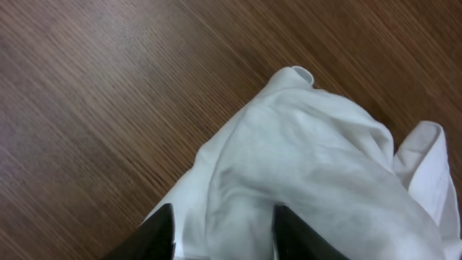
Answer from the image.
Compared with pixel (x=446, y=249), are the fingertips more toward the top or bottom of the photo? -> The fingertips are closer to the top edge than pixel (x=446, y=249).
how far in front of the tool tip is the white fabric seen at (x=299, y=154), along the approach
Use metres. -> The white fabric seen at (x=299, y=154) is 0.006 m ahead.
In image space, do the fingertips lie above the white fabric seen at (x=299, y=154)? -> No.
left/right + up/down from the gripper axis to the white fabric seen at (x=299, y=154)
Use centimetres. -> The in-plane displacement from the gripper axis to the white fabric seen at (x=299, y=154) amounts to 2.7 cm right and 2.5 cm up.
